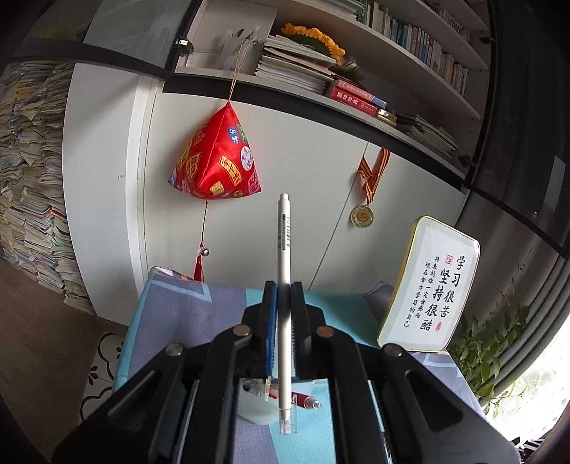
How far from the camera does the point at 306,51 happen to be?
15.63 inches

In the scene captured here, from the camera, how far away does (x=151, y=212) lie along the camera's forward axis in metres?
0.48

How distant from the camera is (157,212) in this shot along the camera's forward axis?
48.7 cm

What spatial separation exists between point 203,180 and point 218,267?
35.1cm

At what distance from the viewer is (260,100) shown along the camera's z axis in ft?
1.37

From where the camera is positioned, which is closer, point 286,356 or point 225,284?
point 286,356

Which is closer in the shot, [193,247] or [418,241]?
[418,241]

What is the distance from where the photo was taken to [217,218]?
1.716ft

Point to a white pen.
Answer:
[284,232]

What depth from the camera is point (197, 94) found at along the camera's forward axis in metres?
0.38

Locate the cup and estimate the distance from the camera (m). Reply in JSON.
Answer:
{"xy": [257, 410], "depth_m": 0.154}

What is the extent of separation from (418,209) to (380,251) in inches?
7.54

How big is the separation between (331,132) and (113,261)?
65.9cm

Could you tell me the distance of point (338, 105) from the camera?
44.9 centimetres

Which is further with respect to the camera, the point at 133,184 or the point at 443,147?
the point at 443,147

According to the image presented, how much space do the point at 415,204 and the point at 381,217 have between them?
136 millimetres

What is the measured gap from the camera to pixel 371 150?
50.2 cm

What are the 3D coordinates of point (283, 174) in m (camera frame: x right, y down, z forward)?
(-0.007, -0.136, 0.498)

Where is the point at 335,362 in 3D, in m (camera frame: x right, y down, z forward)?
(0.016, 0.042, 0.062)
